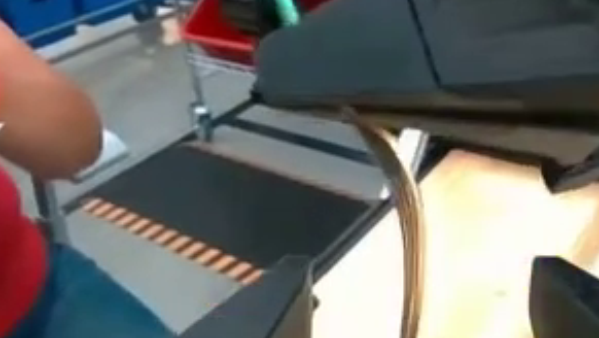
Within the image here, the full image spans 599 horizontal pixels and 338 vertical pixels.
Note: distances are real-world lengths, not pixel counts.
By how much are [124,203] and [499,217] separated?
1.922 metres

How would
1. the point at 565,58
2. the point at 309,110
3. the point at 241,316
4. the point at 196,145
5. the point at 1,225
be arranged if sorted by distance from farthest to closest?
the point at 196,145 > the point at 1,225 > the point at 309,110 > the point at 565,58 > the point at 241,316

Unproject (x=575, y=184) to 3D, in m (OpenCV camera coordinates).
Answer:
(0.090, 0.005, 0.209)

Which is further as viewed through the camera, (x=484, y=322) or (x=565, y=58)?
(x=484, y=322)

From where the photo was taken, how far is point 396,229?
23.35 inches

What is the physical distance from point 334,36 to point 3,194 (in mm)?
739

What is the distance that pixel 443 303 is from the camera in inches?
19.72

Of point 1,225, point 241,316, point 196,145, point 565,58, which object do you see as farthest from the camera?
point 196,145

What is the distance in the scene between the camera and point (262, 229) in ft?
6.822

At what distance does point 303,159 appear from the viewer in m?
2.443

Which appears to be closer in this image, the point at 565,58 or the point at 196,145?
the point at 565,58

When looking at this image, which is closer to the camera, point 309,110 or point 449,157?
point 309,110

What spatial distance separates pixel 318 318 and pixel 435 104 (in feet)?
1.294

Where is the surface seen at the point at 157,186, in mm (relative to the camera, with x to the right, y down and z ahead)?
(-495, 62, 2412)

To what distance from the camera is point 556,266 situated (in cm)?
9.6

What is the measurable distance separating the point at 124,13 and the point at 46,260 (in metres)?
2.562

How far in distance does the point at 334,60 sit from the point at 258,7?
1.934 feet

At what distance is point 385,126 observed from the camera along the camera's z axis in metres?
0.149

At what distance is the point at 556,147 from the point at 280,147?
7.865ft

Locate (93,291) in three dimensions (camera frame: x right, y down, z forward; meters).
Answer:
(-0.266, 0.160, 0.897)

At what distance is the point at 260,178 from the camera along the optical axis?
7.765 feet

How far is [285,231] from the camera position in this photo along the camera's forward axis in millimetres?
2051

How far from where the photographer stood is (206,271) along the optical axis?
6.409 feet
